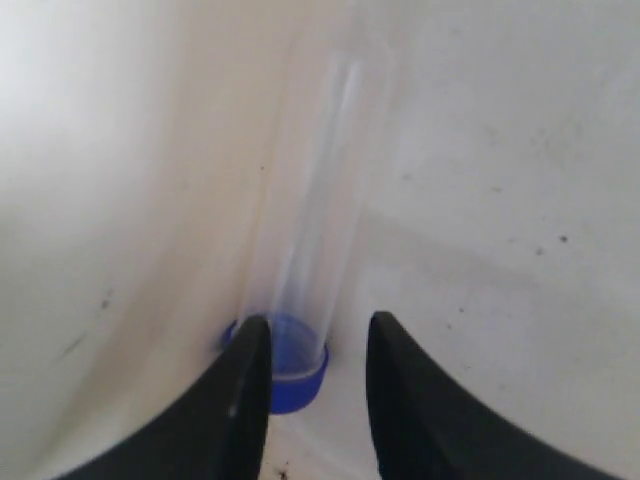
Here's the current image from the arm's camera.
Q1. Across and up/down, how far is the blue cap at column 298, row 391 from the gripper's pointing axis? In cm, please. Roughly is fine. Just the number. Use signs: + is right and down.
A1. [-1, 4]

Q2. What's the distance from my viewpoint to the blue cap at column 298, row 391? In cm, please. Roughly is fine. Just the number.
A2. 16

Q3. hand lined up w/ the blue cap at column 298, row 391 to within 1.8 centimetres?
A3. No

